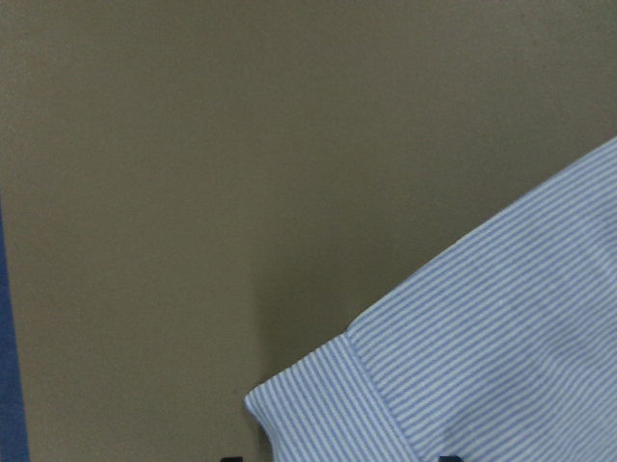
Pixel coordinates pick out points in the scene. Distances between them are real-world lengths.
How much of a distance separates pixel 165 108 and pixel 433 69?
0.328ft

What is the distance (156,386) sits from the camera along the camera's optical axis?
6.34 inches

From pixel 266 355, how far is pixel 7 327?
9.2cm

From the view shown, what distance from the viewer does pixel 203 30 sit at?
163 mm

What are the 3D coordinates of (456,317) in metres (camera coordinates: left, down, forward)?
(-0.053, 0.030, 0.161)

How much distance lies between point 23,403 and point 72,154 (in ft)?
0.297

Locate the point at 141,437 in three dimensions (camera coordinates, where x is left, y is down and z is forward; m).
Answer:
(0.060, 0.073, 0.161)

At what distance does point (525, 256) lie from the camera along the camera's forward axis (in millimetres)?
166

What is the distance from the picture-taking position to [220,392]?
0.162 m

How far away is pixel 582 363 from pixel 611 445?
0.033m

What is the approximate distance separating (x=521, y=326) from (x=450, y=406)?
0.038 meters

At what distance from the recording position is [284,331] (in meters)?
0.164

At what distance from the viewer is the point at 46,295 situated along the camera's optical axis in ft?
0.522

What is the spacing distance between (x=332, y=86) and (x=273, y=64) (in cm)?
2.3

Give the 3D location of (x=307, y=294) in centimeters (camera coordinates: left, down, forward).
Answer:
(0.1, 2.2, 16.4)

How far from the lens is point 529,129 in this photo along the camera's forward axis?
170 mm

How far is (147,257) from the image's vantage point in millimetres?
161

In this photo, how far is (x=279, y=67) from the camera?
16.5 centimetres
